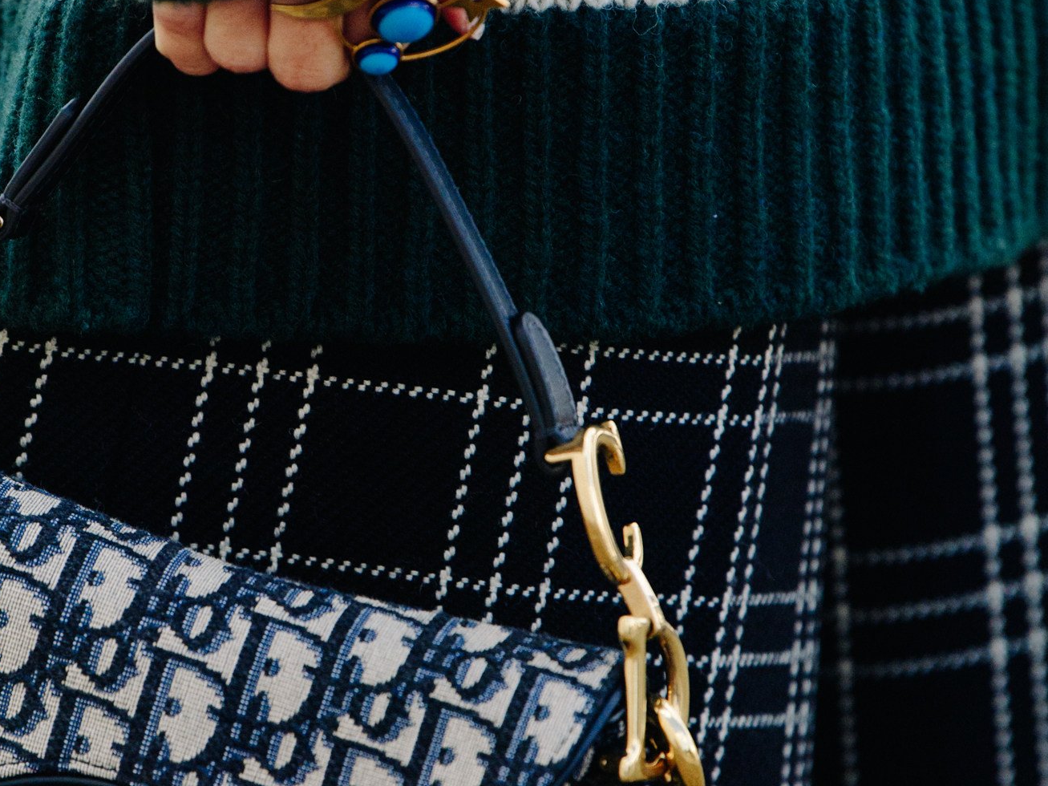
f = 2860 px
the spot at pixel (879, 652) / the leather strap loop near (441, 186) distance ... 27.4 cm
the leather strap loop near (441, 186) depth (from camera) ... 72.5 cm
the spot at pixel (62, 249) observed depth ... 78.2 cm
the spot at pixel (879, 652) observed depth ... 91.4 cm
